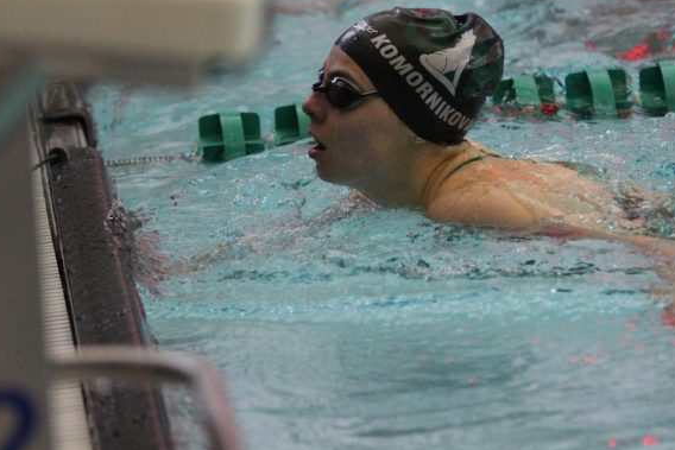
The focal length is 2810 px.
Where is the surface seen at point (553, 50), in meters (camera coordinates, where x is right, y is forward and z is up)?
(0.67, 8.72, 0.54)

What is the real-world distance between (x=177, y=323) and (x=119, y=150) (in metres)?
2.57

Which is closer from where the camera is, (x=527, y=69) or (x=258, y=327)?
(x=258, y=327)

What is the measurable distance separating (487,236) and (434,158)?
0.33 metres

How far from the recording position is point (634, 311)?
5220mm

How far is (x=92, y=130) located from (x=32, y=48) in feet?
19.1

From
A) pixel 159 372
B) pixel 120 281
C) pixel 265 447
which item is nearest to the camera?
pixel 159 372

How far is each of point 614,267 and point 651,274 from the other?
0.11m

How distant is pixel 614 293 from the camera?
211 inches

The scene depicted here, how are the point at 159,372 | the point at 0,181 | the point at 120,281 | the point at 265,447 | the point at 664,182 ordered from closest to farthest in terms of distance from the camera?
the point at 0,181 → the point at 159,372 → the point at 265,447 → the point at 120,281 → the point at 664,182

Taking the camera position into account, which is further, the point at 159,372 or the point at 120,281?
the point at 120,281

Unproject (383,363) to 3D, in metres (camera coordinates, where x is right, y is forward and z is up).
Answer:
(0.08, 4.98, -0.25)

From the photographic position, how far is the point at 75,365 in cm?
236

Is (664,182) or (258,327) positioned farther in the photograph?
(664,182)

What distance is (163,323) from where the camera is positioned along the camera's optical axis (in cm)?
539

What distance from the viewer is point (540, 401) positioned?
4.59 m

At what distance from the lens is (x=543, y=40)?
889cm

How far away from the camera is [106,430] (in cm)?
386

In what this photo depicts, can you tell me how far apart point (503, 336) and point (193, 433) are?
102 centimetres

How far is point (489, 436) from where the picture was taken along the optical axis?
14.3 feet

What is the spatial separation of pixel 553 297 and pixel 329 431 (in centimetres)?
105

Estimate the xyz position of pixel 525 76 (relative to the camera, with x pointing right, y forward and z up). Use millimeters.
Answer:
(534, 7969, 421)

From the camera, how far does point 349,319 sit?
5.37m
